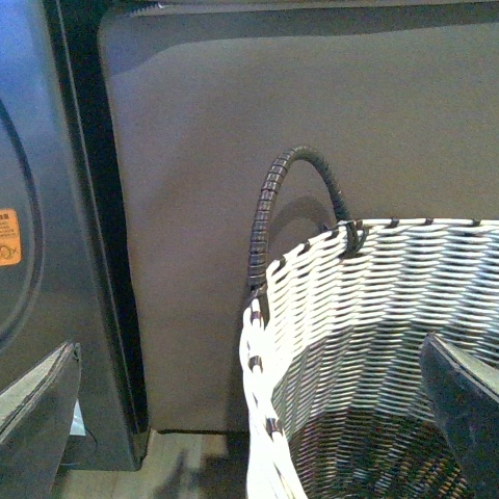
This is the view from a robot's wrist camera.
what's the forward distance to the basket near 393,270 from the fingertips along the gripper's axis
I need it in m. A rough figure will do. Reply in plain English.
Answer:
About 0.25 meters along the axis.
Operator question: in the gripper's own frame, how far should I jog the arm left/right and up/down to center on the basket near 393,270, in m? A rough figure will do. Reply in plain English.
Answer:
It's 0.17 meters right and 0.14 meters down.
